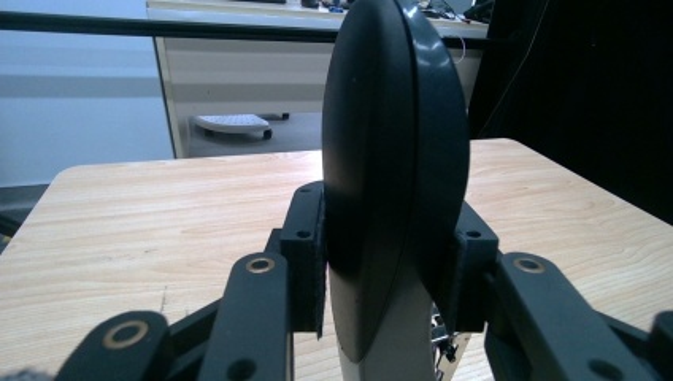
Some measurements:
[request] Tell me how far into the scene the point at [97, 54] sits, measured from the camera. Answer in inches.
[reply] 46 inches
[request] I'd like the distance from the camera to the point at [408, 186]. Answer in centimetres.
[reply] 7 centimetres
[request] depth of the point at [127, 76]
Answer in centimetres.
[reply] 122 centimetres
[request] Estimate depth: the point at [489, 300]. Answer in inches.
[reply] 3 inches
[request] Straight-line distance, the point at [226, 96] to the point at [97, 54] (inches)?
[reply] 18 inches
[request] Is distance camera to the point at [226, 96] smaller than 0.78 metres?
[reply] no
